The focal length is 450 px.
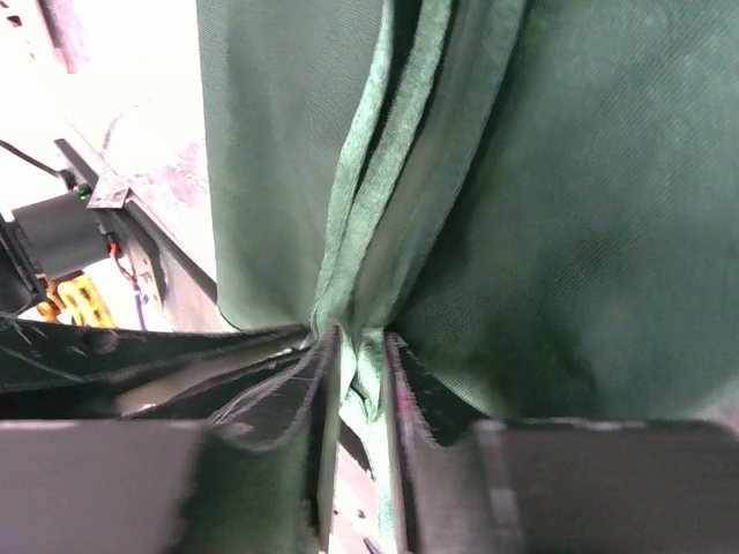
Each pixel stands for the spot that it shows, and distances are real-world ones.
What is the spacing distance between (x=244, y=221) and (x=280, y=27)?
70 mm

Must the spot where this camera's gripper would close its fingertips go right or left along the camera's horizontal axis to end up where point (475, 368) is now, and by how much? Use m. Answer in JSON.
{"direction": "right", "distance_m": 0.031}

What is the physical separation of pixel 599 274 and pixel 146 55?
21.5cm

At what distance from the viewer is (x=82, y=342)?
12.1 centimetres

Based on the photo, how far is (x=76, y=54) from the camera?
284 mm

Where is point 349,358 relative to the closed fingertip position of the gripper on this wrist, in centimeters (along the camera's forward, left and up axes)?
(0.9, 0.4, -0.7)

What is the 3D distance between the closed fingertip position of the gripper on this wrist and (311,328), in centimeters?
3.0

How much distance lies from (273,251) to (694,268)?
129 millimetres

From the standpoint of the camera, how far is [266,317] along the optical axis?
193 millimetres

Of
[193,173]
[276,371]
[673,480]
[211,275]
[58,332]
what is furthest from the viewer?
[211,275]

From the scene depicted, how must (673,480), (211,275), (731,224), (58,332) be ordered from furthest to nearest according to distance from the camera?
(211,275) > (58,332) > (731,224) > (673,480)

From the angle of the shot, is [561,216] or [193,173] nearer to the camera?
[561,216]

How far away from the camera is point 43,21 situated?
28.6 centimetres

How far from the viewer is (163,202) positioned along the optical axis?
0.917ft

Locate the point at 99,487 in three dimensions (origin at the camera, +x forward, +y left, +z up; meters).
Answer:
(0.031, 0.019, -0.015)

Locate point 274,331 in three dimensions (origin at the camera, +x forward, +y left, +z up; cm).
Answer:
(17.0, 3.5, -2.0)

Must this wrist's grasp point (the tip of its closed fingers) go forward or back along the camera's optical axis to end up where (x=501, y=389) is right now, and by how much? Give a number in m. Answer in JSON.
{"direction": "back", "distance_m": 0.031}

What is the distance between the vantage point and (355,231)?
125 millimetres

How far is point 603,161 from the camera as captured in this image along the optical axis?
3.05 inches

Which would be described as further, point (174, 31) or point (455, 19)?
point (174, 31)

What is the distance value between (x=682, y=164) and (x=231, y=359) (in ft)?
0.443

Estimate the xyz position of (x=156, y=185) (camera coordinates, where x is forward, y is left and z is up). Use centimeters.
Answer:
(27.7, 13.0, 5.7)

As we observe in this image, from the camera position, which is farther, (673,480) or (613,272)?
(613,272)

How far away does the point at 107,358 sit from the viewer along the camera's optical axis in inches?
4.90

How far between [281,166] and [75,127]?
32.8 cm

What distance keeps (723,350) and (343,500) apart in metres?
0.229

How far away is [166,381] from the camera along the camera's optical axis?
13.6cm
